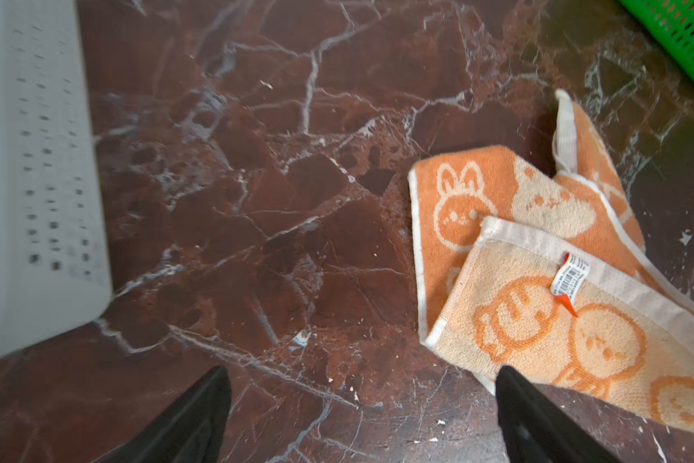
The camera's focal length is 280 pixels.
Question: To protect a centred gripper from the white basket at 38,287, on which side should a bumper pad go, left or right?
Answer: Left

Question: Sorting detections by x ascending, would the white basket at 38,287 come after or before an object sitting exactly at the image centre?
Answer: Before

